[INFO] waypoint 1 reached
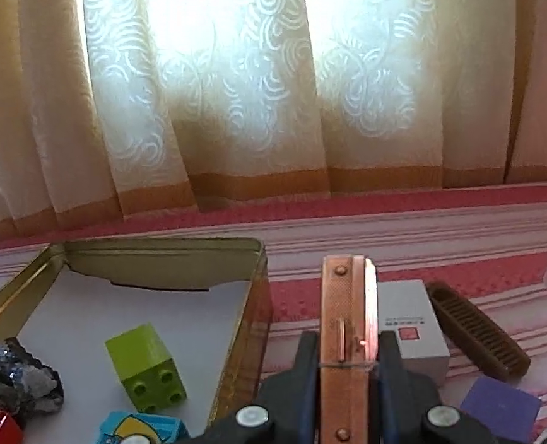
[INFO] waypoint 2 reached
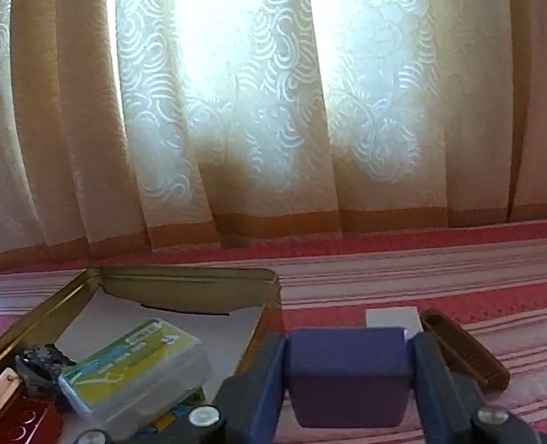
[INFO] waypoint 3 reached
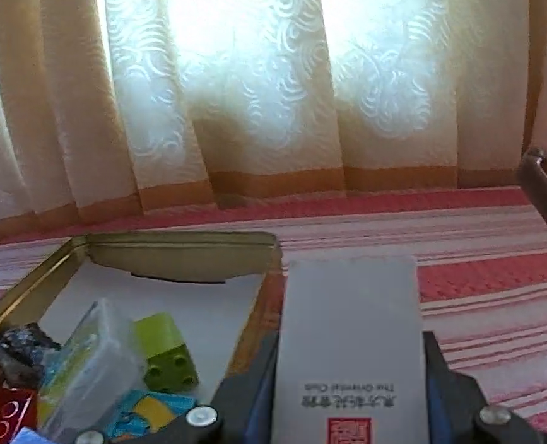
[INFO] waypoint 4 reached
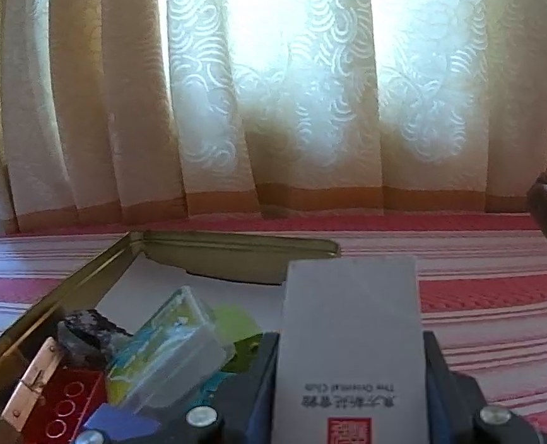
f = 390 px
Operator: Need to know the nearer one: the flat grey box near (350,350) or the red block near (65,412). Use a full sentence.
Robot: Looking at the flat grey box near (350,350) and the red block near (65,412), what sits nearer the lens is the flat grey box.
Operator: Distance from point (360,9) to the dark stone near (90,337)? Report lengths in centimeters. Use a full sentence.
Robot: In the real scene, the dark stone near (90,337) and point (360,9) are separated by 40.6 centimetres, point to point.
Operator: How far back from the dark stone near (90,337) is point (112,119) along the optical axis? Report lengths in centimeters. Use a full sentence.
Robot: Point (112,119) is farther from the camera than the dark stone near (90,337) by 22.1 centimetres.
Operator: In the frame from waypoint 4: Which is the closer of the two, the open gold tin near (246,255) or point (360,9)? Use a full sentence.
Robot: Looking at the open gold tin near (246,255) and point (360,9), what sits nearer the lens is the open gold tin near (246,255).
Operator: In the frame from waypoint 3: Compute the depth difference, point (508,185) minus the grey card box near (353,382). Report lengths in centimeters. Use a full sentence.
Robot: Along the optical axis, point (508,185) is offset behind the grey card box near (353,382) by 37.4 centimetres.
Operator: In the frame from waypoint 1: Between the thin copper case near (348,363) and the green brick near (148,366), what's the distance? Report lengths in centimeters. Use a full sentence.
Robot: The distance separating the thin copper case near (348,363) and the green brick near (148,366) is roughly 12.4 centimetres.
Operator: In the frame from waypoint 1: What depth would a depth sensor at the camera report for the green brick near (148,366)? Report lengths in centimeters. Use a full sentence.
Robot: Relative to the camera, the green brick near (148,366) sits at a depth of 18.1 centimetres.
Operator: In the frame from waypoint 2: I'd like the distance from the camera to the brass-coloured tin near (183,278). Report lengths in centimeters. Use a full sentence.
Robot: In camera coordinates, the brass-coloured tin near (183,278) has a depth of 33.2 centimetres.
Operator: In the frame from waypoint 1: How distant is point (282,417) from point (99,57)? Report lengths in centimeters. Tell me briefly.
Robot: As the crow flies, point (99,57) to point (282,417) is 39.4 centimetres.
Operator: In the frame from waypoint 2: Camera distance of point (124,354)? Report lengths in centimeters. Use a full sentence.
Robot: Relative to the camera, point (124,354) sits at a depth of 19.0 centimetres.
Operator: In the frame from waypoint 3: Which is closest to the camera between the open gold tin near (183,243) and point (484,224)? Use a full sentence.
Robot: Out of the open gold tin near (183,243) and point (484,224), closest to the camera is the open gold tin near (183,243).
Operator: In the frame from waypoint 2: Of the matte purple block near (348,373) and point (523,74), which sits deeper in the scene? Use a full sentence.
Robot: Of the matte purple block near (348,373) and point (523,74), the more distant from the viewpoint is point (523,74).
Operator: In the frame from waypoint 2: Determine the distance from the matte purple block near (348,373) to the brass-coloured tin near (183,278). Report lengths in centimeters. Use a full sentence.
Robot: A string stretched from the matte purple block near (348,373) to the brass-coloured tin near (183,278) would measure 25.1 centimetres.
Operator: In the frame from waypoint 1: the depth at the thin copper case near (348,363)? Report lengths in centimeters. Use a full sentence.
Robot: The depth at the thin copper case near (348,363) is 9.8 centimetres.
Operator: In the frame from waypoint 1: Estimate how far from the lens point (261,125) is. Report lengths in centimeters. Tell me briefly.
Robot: The depth at point (261,125) is 41.8 centimetres.
